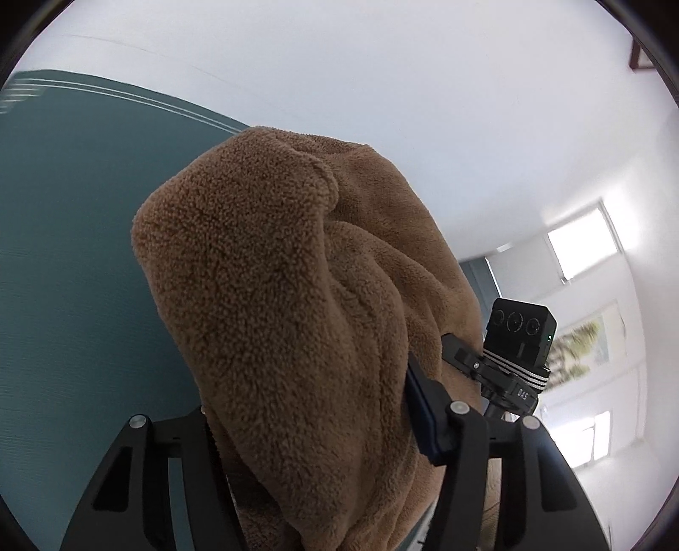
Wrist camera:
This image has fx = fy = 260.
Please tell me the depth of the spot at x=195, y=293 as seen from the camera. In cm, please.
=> 6.9 cm.
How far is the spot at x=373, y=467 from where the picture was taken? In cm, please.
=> 8.6 cm.
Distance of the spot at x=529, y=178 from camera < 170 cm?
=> Yes.
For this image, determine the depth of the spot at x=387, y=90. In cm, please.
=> 42.3 cm.
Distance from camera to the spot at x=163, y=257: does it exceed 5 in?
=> No.
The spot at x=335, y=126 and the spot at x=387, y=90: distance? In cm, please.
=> 14.2 cm.
